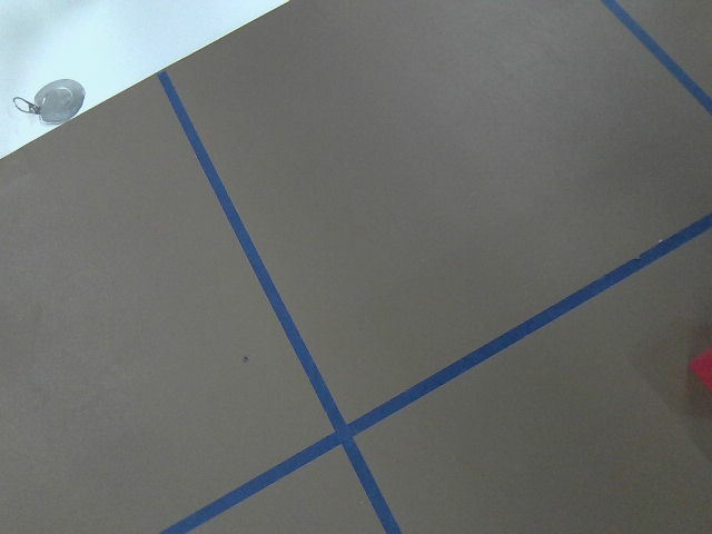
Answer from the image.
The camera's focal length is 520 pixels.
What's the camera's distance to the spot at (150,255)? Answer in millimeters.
roughly 466 millimeters

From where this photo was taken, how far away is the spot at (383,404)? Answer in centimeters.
roughly 40.2 centimeters

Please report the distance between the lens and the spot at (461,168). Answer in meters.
roughly 0.453 meters

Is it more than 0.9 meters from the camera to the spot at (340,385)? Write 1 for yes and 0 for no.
0

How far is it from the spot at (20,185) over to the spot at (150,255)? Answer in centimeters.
roughly 16.6 centimeters

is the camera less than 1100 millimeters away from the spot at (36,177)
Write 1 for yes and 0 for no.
1

